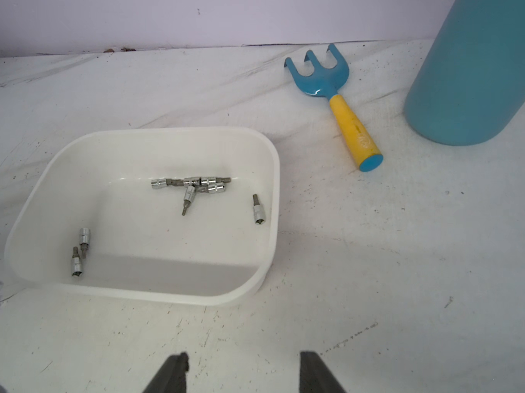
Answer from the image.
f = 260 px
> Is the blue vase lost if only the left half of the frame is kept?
yes
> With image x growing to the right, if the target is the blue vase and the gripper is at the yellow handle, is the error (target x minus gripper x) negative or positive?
positive
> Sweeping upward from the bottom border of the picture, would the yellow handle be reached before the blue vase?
yes
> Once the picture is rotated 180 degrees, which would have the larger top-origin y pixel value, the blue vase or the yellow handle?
the blue vase
